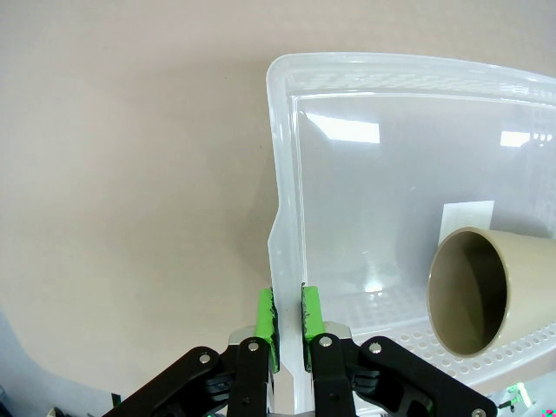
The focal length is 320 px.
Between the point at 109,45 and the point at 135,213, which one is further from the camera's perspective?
the point at 135,213

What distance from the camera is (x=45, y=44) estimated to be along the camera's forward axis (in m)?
0.188

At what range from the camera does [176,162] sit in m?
0.221

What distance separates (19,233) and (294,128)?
1.018 feet

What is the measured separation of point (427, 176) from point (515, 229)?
0.362ft

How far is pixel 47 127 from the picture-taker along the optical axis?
0.216m

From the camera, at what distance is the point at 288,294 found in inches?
5.35

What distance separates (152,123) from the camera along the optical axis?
0.694 ft

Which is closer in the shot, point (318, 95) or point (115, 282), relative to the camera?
point (318, 95)

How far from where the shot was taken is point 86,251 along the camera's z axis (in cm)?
25.8

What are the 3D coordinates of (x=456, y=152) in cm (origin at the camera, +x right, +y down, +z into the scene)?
(12.3, -4.2, 19.0)

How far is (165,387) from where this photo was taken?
80mm

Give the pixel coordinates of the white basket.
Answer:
(283,173)

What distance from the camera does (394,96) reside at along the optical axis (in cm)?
17.8

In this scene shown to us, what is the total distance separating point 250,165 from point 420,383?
17.6 cm

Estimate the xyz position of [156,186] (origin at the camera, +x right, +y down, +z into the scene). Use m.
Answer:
(-0.093, -0.020, 0.230)

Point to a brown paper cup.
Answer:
(486, 292)

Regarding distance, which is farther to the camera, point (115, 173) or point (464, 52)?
point (115, 173)

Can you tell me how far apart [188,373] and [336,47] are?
0.649 feet
